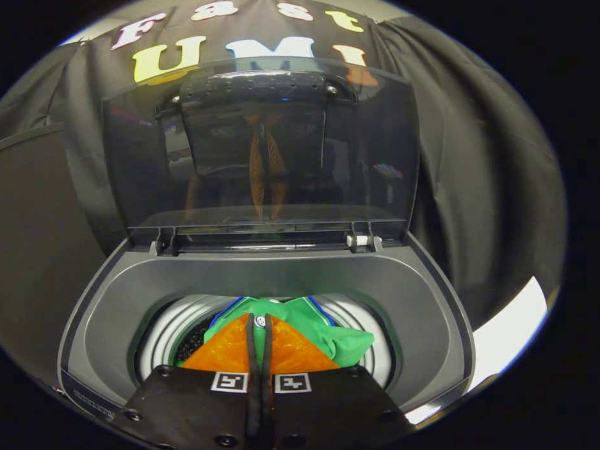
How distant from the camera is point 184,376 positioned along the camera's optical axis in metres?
0.049

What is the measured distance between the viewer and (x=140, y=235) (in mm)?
200

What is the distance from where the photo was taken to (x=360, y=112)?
168 mm

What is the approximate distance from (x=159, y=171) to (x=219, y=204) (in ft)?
0.252

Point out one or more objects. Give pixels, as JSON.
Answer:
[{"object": "washing machine", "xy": [426, 315]}, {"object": "green garment", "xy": [342, 340]}, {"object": "pale drum", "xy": [163, 347]}]

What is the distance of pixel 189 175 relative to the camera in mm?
181

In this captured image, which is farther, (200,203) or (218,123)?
(200,203)

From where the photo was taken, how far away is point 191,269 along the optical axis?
7.74 inches

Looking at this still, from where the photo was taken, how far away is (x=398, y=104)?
0.536 feet

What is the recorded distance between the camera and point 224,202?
8.02 inches

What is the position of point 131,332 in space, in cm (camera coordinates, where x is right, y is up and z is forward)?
(-16.8, -12.8, 13.4)

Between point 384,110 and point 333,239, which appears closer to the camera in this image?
point 384,110

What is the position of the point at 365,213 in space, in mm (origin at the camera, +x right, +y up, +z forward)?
(75, 15, 232)

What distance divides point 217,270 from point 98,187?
783 millimetres

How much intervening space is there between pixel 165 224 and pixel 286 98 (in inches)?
7.81

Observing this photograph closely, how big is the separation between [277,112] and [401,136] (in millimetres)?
129

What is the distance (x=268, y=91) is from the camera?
5.78 inches
